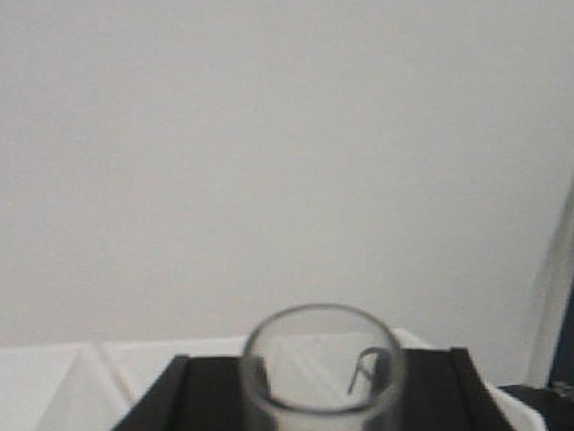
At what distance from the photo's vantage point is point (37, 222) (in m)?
0.617

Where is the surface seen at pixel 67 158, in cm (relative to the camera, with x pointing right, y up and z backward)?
(-17.9, 4.6, -61.6)

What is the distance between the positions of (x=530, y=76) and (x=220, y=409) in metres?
0.814

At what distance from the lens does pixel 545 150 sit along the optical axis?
881 mm

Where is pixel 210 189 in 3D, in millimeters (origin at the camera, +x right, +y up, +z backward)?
(-71, 23, -684)

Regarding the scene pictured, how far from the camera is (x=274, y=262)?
738mm

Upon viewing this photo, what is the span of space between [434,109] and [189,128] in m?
0.277

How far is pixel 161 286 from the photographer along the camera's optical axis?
2.250ft

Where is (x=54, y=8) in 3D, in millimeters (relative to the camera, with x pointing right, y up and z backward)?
(-179, 159, -582)

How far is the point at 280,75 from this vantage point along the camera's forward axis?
68.8 cm

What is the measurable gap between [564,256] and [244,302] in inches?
17.67

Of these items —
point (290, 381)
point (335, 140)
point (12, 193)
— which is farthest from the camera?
point (335, 140)

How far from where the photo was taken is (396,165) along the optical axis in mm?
780

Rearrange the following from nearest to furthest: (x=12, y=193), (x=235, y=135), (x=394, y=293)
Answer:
(x=12, y=193), (x=235, y=135), (x=394, y=293)

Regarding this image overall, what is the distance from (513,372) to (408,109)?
1.331 ft

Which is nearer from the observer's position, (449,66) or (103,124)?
(103,124)

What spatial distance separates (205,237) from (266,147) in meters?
0.102

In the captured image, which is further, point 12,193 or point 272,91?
point 272,91

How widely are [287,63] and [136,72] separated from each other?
0.470 feet

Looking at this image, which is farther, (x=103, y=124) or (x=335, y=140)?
(x=335, y=140)

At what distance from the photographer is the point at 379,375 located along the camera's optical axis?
0.098 meters

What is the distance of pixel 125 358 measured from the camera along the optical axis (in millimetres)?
595

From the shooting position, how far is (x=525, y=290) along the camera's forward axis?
0.929 metres
